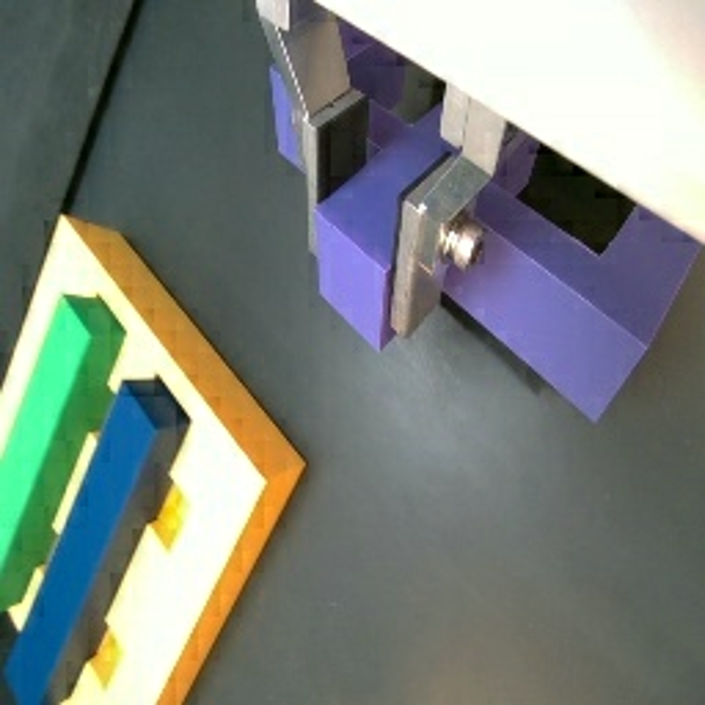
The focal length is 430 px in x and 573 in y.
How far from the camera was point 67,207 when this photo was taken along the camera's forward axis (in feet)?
1.344

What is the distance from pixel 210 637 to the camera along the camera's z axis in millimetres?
318

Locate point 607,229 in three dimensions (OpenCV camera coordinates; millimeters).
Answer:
(136, -49, 221)

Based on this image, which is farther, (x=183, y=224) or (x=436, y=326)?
(x=183, y=224)

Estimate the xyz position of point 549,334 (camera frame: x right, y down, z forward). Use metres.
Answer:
(0.068, -0.005, 0.142)

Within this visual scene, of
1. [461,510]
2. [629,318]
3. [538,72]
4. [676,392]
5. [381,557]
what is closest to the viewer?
[538,72]

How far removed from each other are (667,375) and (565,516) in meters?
0.076

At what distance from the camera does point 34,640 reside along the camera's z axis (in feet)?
0.970

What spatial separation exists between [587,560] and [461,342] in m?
0.113

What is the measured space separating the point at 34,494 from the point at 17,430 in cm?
3.6

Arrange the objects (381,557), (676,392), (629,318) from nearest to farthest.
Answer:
(629,318) → (676,392) → (381,557)

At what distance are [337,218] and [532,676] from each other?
22.8cm

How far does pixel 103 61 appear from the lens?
0.371 metres

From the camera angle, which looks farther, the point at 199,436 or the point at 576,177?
the point at 199,436

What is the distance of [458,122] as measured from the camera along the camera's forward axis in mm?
106

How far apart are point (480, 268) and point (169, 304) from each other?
26.0 cm

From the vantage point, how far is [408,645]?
0.274 metres

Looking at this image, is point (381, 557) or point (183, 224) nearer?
point (381, 557)

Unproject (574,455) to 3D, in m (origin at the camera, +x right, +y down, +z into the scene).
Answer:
(0.128, 0.042, 0.238)

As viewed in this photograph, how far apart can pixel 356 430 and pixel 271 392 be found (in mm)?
70

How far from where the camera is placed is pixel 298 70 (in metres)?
0.131

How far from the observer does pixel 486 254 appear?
15.0 centimetres

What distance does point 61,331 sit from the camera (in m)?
0.285
